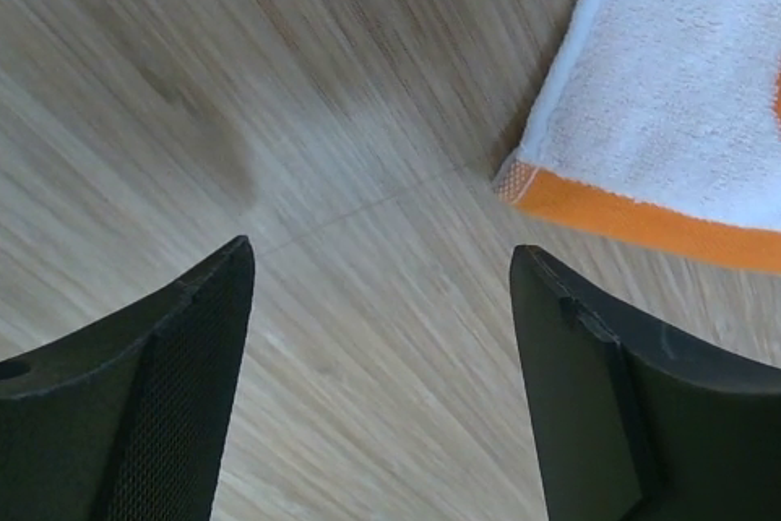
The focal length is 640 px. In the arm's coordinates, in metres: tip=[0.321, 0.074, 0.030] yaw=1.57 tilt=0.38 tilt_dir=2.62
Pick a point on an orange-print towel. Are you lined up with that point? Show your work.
Orange-print towel: pixel (728, 112)
Going straight down, the gripper lands at: (374, 211)
Error right in the image ≈ 0.089 m
Error up in the image ≈ 0.026 m
Image right, in the arm's axes = (cos(yaw), sin(yaw)) = (cos(1.57), sin(1.57)) = (0.001, 1.000)
Image up, in the arm's axes = (-sin(yaw), cos(yaw)) = (-1.000, 0.001)
Move = error right × image right + error up × image up = 0.089 × (0.001, 1.000) + 0.026 × (-1.000, 0.001) = (-0.026, 0.089) m
New position = tip + move = (0.321, 0.074) + (-0.026, 0.089) = (0.295, 0.163) m
Length of the move = √((-0.026)² + 0.089²) = 0.093 m
Lined up (within 0.02 m)? 0.093 ≥ 0.02, so no
